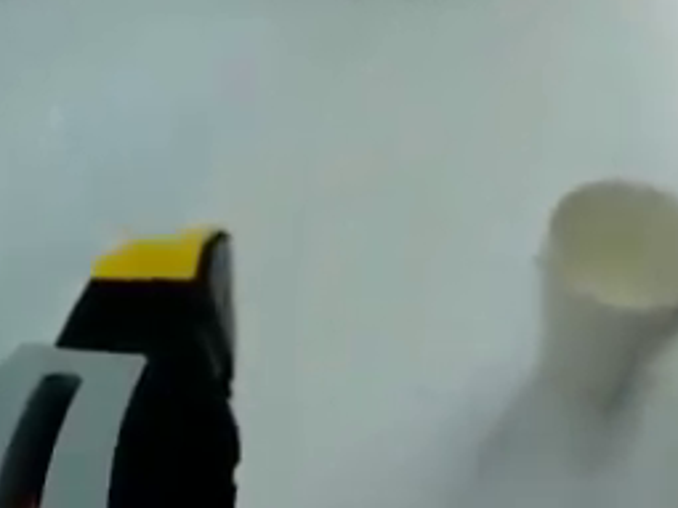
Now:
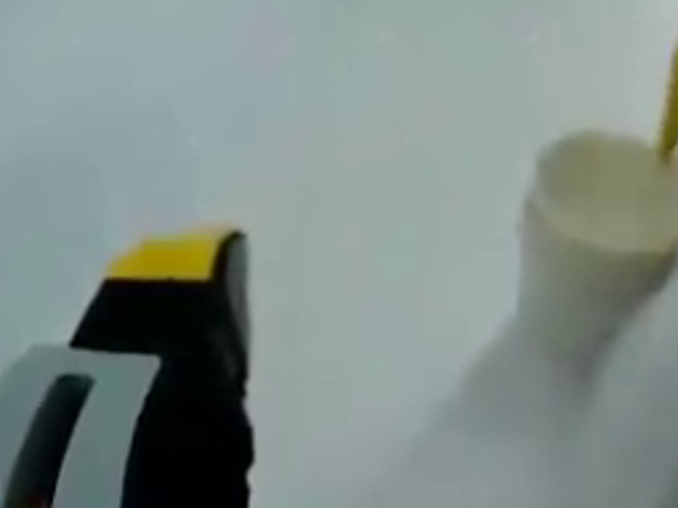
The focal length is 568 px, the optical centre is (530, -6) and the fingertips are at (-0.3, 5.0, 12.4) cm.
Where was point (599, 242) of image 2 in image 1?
[618, 301]
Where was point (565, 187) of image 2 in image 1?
[580, 245]
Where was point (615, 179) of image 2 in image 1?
[629, 228]
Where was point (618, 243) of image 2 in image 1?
[636, 300]
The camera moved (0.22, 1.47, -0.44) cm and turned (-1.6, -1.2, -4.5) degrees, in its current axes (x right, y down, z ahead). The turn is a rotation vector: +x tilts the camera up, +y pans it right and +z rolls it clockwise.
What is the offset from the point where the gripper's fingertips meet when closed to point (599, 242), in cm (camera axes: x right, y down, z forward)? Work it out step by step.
Same point in image 1: (618, 301)
Lens distortion: too large to triangulate
Depth ≈ 20.2 cm
Right of the camera ≈ 2.6 cm
Down from the camera ≈ 9.5 cm
From the fingertips = (right, down, depth) − fingertips = (2.6, 9.5, 20.2) − (-0.3, 5.0, 12.4) = (2.9, 4.5, 7.8) cm
If I closed now, would that point be between the fingertips? no
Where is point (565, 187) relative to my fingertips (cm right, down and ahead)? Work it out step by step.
Same point in image 1: (580, 245)
Lens distortion: too large to triangulate
Depth ≈ 22.8 cm
Right of the camera ≈ 1.4 cm
Down from the camera ≈ 8.1 cm
From the fingertips = (right, down, depth) − fingertips = (1.4, 8.1, 22.8) − (-0.3, 5.0, 12.4) = (1.7, 3.1, 10.4) cm
If I closed now, would that point be between the fingertips? no
